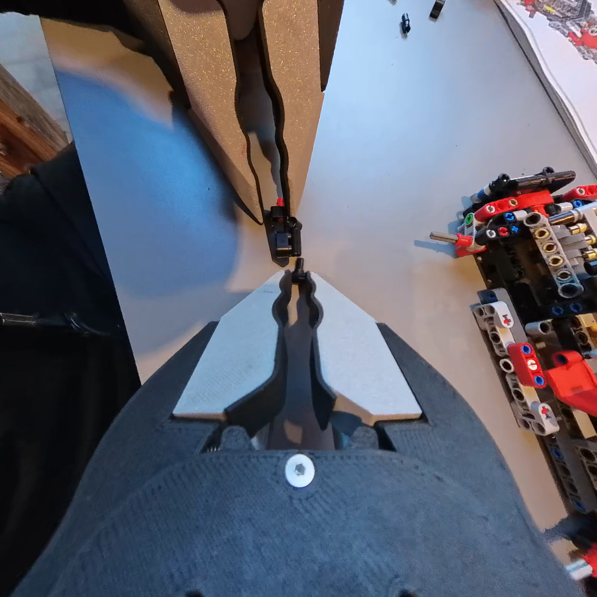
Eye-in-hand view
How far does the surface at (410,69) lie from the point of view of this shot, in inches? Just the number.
8.1
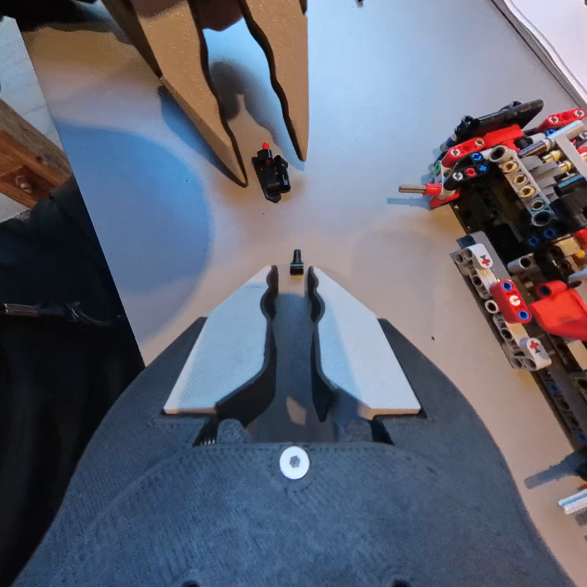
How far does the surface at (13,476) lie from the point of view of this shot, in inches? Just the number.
5.2
